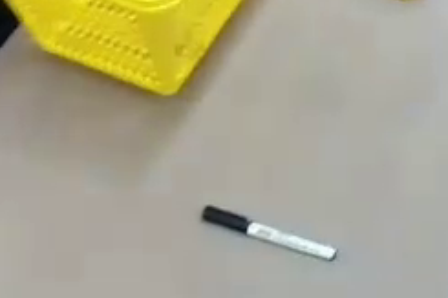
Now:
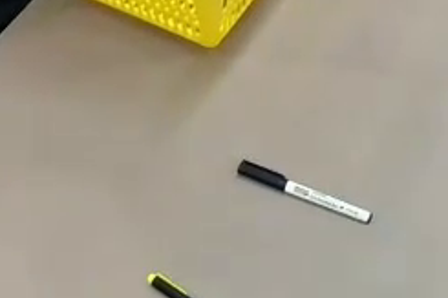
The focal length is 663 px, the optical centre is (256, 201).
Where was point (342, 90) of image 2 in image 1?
[301, 130]
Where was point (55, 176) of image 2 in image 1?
[24, 230]
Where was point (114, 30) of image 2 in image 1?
[74, 82]
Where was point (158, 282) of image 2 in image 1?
out of view
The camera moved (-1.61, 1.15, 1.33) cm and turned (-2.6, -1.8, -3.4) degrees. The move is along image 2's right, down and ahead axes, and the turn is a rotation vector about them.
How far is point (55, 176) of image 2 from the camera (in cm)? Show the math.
In image 1: (24, 230)
Lens distortion: too large to triangulate
Depth by eye ≈ 64.7 cm
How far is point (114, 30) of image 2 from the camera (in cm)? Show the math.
In image 1: (74, 82)
Lens distortion: too large to triangulate
Depth by eye ≈ 72.8 cm
